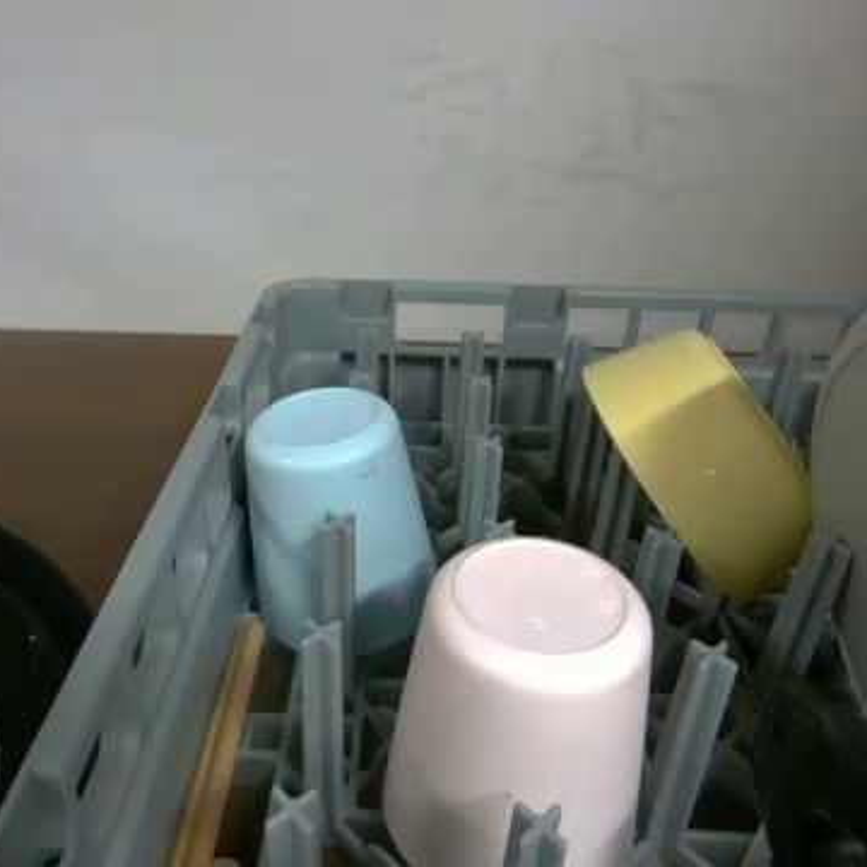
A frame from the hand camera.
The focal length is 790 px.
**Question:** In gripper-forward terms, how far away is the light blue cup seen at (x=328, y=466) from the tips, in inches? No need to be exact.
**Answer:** 7

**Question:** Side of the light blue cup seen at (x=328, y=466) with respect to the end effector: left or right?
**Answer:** left

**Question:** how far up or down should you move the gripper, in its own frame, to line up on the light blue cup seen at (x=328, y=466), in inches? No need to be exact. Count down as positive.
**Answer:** 2

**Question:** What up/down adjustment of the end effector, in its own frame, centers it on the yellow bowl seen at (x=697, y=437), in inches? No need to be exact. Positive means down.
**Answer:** 2

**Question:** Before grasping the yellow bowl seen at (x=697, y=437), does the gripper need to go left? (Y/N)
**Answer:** N.

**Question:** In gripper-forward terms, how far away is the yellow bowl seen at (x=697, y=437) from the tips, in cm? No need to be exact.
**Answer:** 18

